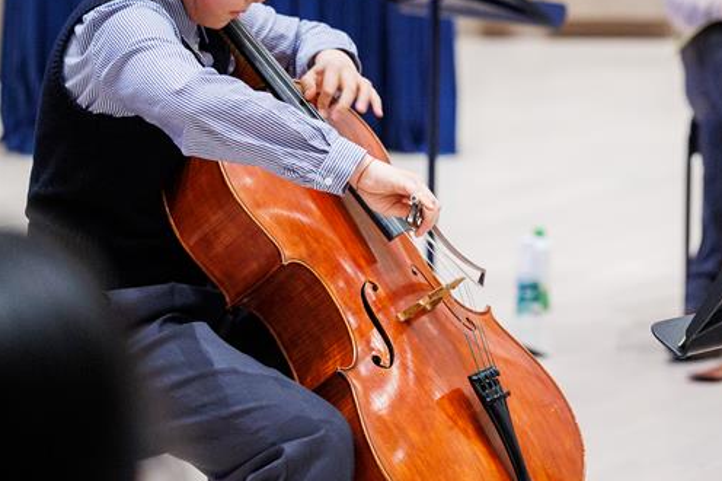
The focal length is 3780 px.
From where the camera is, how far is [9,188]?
12319 millimetres

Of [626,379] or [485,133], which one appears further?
[485,133]

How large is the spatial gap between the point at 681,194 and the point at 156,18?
27.5 ft

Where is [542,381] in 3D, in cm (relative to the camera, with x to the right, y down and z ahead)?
(23, 18, 476)

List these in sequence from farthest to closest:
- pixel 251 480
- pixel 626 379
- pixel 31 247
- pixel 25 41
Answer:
pixel 25 41
pixel 626 379
pixel 251 480
pixel 31 247

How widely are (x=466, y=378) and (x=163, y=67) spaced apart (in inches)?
20.5

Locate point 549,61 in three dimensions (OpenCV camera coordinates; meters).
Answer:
(0.95, -0.90, 18.95)

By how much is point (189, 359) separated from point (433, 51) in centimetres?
415

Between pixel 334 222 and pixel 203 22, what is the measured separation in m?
0.33

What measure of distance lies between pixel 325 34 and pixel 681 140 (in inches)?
372

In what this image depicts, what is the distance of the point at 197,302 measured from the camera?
487 centimetres

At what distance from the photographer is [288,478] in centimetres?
433

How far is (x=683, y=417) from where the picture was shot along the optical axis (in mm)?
8189

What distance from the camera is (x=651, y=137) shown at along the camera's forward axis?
15.0m

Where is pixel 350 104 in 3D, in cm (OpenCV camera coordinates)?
(-1, -19, 515)

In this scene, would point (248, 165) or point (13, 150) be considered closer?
point (248, 165)

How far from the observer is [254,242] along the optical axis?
15.1 ft

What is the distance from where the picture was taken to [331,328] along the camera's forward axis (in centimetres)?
455

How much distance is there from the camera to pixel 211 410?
4.49m

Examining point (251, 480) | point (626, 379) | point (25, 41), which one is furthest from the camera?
point (25, 41)

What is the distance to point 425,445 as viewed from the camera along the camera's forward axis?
4381 millimetres

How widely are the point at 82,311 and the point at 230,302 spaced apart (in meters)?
2.92

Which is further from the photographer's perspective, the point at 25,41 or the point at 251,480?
the point at 25,41
